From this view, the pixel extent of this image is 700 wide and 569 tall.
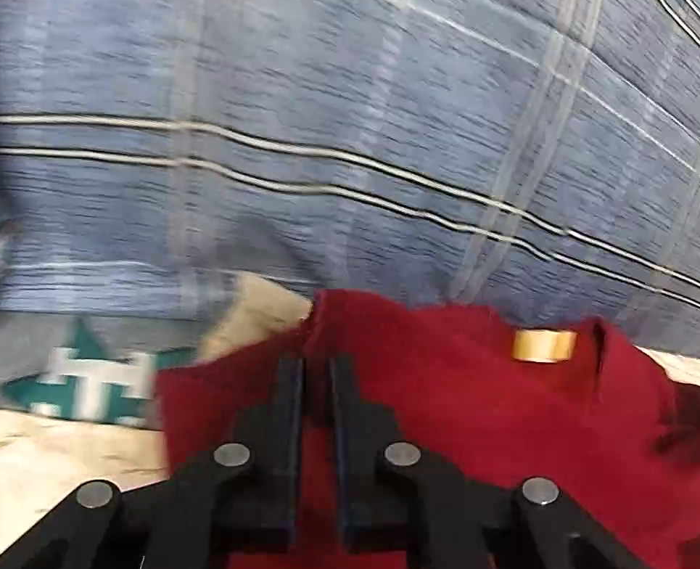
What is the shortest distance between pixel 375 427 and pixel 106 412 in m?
0.165

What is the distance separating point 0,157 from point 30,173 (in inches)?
0.72

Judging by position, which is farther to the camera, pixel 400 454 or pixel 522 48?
pixel 522 48

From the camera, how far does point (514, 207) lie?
21.0 cm

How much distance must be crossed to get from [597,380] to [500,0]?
0.233 m

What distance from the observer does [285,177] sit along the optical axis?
0.583 ft

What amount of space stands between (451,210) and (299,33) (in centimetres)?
10.5

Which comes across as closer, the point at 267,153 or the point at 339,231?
the point at 267,153

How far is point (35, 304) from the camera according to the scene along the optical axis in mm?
203

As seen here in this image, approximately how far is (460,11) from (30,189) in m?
0.207

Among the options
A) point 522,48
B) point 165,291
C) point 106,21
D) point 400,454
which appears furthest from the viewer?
point 165,291

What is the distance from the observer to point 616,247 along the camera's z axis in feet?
0.787

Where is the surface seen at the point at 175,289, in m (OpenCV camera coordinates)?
(-0.092, 0.004, 0.224)

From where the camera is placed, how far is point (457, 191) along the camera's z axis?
200 millimetres

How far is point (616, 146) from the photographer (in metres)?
0.202

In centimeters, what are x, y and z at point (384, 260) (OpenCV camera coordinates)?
(1.7, -1.1, 21.6)

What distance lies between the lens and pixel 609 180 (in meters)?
0.213

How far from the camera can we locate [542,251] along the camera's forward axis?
0.752 feet

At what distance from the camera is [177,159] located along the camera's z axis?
166 mm

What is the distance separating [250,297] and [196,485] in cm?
15.6

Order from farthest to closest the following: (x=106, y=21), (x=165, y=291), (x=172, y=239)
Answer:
(x=165, y=291)
(x=172, y=239)
(x=106, y=21)

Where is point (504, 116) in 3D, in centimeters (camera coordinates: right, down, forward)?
(7.1, -7.4, 18.2)

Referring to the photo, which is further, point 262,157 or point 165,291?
point 165,291
